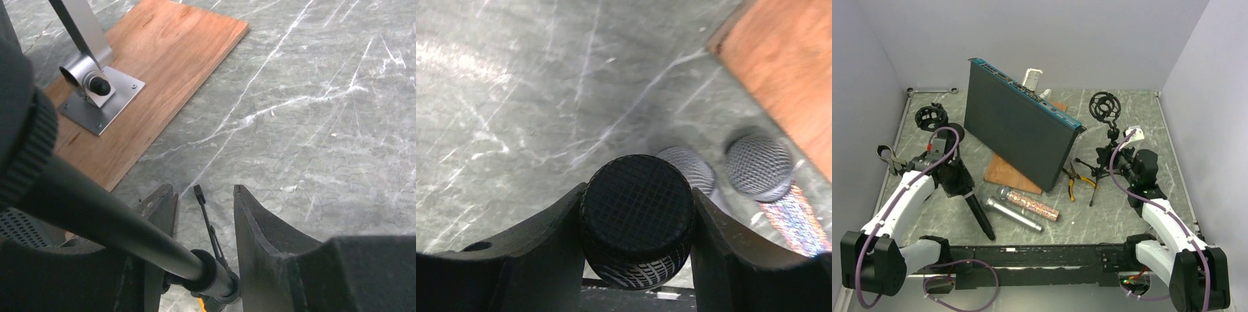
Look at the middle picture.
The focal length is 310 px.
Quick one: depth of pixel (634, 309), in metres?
It's roughly 0.345 metres from the lens.
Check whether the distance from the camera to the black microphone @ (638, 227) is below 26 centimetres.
yes
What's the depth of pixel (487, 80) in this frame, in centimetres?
18.9 centimetres.
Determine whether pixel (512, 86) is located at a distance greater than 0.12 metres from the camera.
yes
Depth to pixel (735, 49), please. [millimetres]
About 190 millimetres from the camera.
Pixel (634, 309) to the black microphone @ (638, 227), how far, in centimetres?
27.7 centimetres or so.
